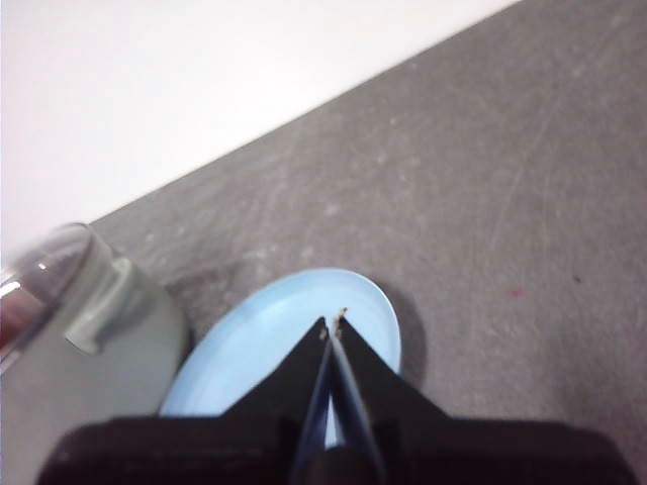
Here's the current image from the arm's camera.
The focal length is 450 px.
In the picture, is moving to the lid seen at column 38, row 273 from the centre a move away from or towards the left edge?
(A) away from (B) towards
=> B
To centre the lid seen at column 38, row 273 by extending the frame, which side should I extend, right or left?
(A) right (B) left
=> B
